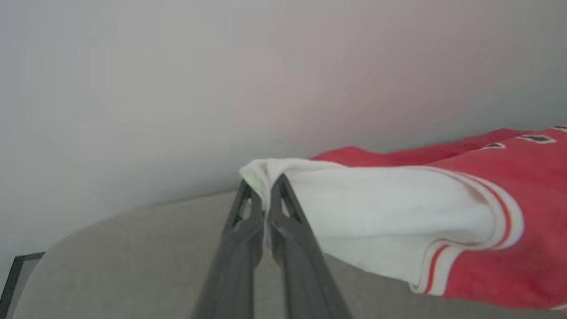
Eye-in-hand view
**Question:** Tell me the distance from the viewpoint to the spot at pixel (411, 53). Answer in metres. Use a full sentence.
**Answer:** The estimated depth of the spot at pixel (411, 53) from the camera is 0.326 m.

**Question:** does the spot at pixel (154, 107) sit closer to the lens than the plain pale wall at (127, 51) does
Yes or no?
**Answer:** No

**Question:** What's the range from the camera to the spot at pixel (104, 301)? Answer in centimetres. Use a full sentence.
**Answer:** Looking through the camera, the spot at pixel (104, 301) is about 26.4 cm away.

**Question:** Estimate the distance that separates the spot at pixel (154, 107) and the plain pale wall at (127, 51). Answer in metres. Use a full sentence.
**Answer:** Taking depth into account, the spot at pixel (154, 107) and the plain pale wall at (127, 51) are 0.081 m apart.

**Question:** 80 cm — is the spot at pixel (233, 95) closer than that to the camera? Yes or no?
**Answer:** Yes

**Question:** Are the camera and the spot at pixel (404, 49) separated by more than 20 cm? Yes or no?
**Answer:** Yes

